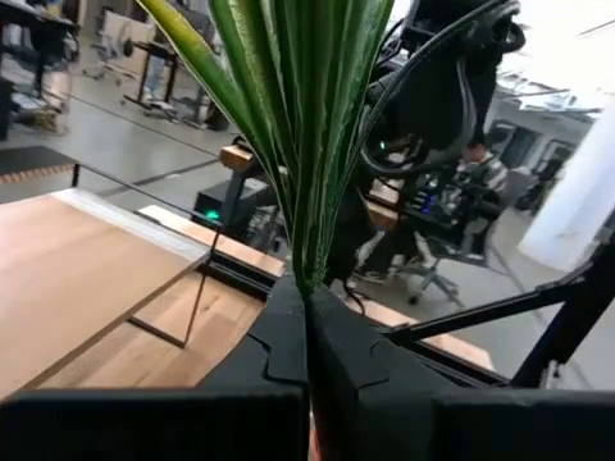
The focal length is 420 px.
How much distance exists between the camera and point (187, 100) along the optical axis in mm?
5381

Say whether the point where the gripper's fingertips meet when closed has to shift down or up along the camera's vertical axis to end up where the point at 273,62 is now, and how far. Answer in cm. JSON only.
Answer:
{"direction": "up", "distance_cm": 5.7}

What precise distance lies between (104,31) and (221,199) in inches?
162.52

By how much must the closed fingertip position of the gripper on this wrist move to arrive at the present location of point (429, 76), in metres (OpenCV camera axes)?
(0.081, -0.123, 0.176)

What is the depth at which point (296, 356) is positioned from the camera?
68 millimetres

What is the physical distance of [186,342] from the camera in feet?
1.79

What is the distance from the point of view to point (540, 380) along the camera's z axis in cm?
64.6

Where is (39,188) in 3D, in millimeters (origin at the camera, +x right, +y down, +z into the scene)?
(-1751, -273, 2546)

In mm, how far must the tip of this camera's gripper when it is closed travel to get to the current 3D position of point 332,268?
564

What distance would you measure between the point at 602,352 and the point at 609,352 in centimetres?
7.8

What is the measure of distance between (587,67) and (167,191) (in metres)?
3.91

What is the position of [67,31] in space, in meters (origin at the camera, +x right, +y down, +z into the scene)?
(-2.288, -1.901, 3.742)

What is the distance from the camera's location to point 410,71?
11.18 inches

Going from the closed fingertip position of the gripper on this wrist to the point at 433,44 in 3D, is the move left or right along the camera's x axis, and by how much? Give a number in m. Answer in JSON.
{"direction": "right", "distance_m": 0.081}

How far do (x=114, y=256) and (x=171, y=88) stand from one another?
5520mm

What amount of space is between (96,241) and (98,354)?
0.15 metres

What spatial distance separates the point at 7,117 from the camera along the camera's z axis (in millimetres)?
2964

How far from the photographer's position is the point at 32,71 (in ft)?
12.58

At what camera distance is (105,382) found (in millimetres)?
437

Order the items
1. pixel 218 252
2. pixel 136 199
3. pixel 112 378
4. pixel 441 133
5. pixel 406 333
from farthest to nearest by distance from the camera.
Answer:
pixel 136 199 → pixel 218 252 → pixel 406 333 → pixel 112 378 → pixel 441 133

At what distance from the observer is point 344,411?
69 millimetres

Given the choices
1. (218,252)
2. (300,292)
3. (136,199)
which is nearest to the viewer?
(300,292)

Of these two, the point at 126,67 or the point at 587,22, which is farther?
the point at 126,67

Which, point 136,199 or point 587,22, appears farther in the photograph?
point 587,22

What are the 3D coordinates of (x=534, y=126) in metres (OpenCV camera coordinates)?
(2.196, -1.015, 4.242)

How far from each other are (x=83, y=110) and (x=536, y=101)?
4.77m

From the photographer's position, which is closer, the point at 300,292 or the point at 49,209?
the point at 300,292
